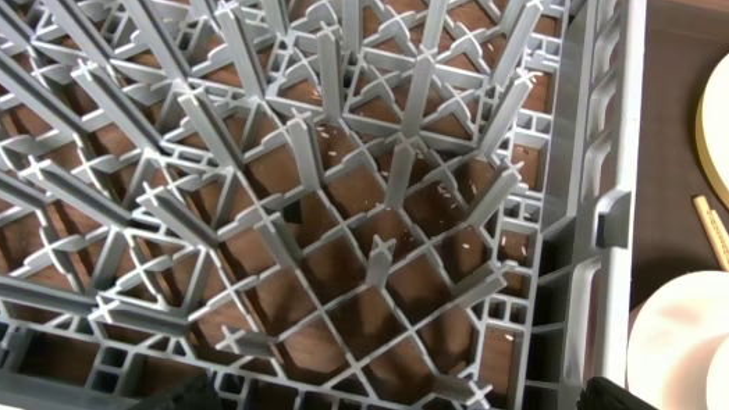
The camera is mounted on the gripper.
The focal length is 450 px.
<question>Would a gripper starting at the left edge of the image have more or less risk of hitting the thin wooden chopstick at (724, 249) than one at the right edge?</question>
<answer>Less.</answer>
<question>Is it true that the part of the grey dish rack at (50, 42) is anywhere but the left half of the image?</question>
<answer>No.</answer>
